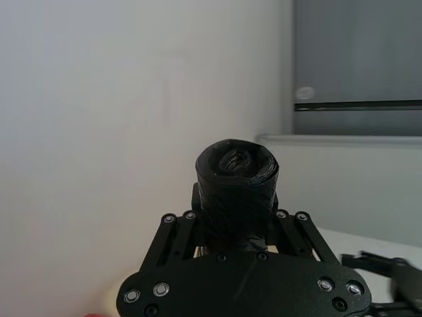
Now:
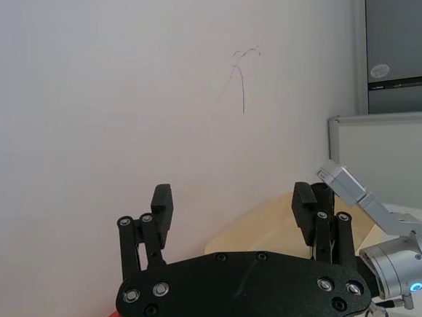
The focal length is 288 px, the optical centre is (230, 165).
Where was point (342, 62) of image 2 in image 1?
[270, 80]
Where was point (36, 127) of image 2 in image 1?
out of view
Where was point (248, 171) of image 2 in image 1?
[168, 191]
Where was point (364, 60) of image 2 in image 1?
[291, 81]
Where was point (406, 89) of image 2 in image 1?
[327, 113]
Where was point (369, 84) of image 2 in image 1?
[296, 105]
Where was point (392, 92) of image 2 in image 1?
[315, 115]
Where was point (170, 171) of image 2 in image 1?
[60, 192]
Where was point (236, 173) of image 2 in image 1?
[153, 193]
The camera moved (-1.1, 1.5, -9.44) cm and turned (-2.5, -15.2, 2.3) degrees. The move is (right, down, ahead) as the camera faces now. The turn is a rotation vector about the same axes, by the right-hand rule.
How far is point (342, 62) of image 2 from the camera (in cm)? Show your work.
Match in image 1: (270, 80)
Lens distortion: small
Without the rotation = (270, 80) rotated by (2.5, 15.2, -2.3) degrees = (350, 56)
Shift in x = 350 - 342 = 8 px, too small to triangulate
Depth by eye: about 108.2 cm
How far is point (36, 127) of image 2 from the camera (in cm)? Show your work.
Match in image 1: out of view, so can't triangulate
Depth by eye: about 37.3 cm
